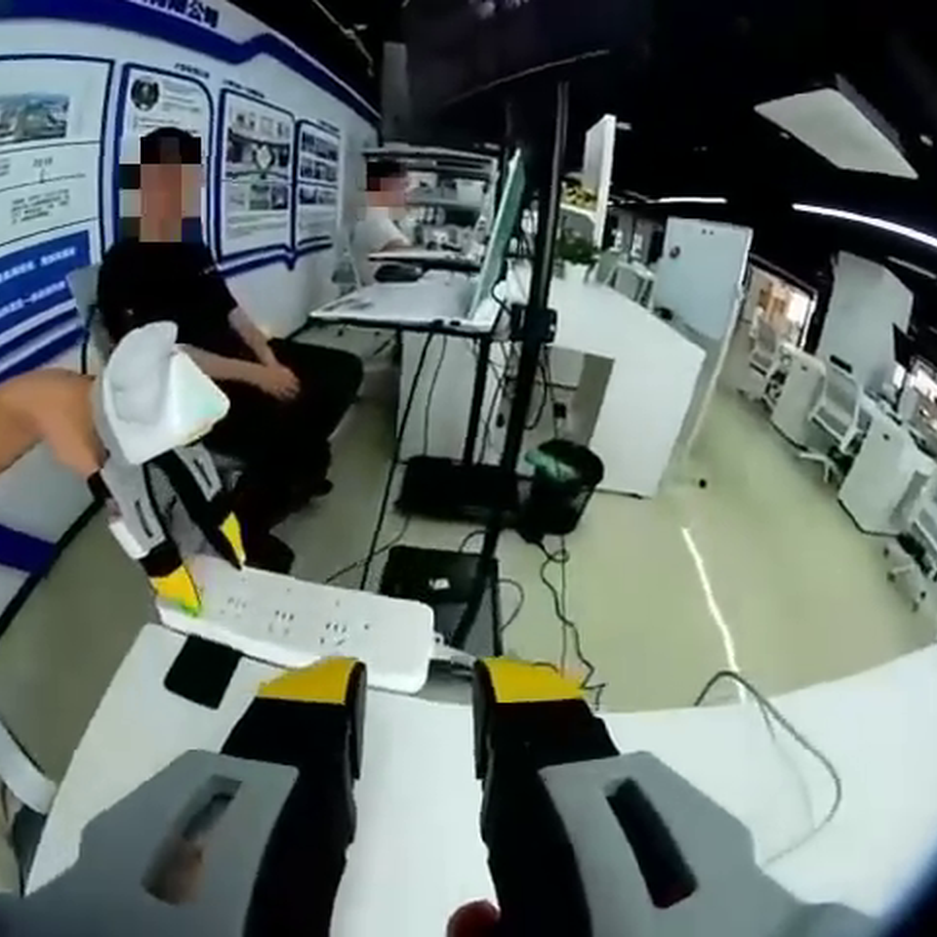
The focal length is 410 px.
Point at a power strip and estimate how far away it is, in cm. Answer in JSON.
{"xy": [284, 619], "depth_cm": 28.6}
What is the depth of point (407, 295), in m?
0.662
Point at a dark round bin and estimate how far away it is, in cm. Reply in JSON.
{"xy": [551, 508], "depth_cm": 143.0}
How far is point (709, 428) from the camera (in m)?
2.472
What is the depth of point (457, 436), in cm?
171.5
